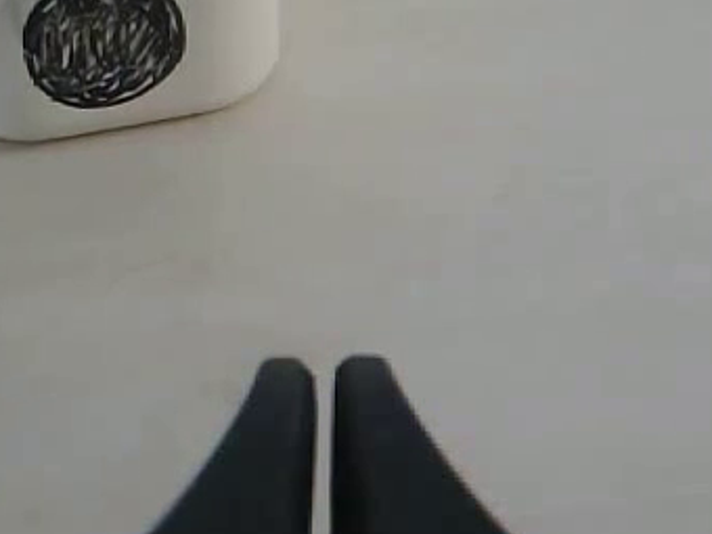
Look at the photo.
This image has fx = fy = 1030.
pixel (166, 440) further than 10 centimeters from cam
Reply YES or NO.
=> YES.
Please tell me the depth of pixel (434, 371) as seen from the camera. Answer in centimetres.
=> 36.2
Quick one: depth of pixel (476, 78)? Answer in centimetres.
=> 50.2
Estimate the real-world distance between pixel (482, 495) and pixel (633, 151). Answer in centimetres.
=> 19.5
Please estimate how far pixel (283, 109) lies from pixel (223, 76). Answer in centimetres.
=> 3.5
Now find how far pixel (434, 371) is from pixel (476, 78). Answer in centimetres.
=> 19.2
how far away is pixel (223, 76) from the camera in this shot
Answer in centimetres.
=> 46.4
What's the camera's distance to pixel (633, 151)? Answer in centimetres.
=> 45.5
